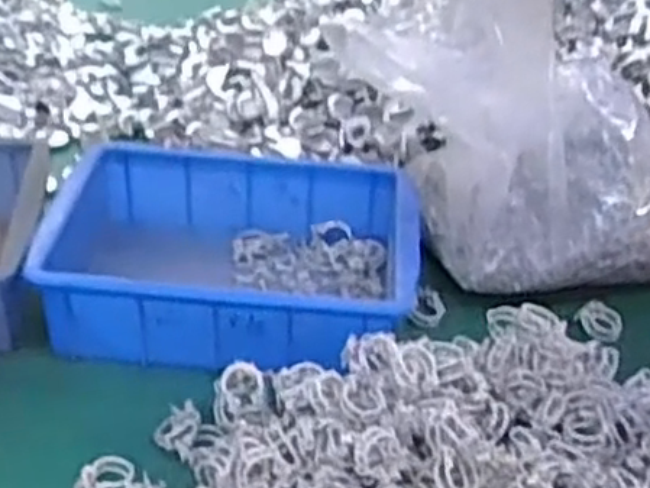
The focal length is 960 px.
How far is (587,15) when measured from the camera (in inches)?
37.43

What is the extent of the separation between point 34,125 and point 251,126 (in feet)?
0.637

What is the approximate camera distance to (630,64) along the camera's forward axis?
858mm

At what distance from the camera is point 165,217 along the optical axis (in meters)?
0.737

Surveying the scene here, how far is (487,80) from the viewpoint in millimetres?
702

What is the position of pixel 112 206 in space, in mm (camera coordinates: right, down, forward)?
(-160, -28, 724)

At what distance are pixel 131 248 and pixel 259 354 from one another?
18.1cm

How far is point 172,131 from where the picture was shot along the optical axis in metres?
0.839

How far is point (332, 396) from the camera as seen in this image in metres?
0.531

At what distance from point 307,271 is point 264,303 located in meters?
0.116

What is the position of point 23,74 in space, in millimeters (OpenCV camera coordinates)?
(-275, -154, 884)

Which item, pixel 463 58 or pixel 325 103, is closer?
pixel 463 58

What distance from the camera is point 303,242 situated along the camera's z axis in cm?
72.7

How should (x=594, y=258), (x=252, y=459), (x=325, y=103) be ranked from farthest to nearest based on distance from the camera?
(x=325, y=103) → (x=594, y=258) → (x=252, y=459)

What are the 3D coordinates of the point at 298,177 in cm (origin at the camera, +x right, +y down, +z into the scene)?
(-2.0, -5.0, 72.3)

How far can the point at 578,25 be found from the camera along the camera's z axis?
0.943 meters

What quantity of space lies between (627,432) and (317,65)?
452 mm

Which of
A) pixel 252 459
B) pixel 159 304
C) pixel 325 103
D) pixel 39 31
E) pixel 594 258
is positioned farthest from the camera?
pixel 39 31

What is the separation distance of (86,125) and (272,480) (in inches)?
18.36

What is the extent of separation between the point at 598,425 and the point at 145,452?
263 mm

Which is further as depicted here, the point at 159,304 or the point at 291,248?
the point at 291,248

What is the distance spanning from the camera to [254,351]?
0.610 metres

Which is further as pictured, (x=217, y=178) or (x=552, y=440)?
(x=217, y=178)
